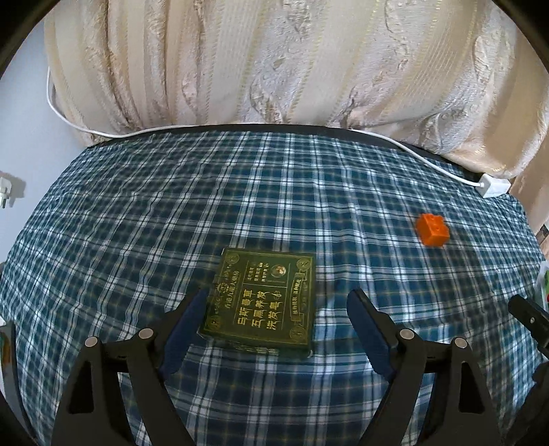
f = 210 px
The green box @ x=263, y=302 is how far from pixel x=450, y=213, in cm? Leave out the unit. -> 29.0
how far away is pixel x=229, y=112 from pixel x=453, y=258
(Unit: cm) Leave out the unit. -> 42.1
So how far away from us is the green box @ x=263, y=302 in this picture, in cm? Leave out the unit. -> 11.9
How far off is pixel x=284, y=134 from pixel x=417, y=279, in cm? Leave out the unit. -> 29.3
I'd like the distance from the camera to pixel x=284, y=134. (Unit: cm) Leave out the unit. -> 33.1
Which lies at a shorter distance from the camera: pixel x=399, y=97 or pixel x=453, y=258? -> pixel x=453, y=258
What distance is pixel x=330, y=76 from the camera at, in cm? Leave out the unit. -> 27.0
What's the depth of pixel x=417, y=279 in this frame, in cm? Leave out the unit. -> 16.4
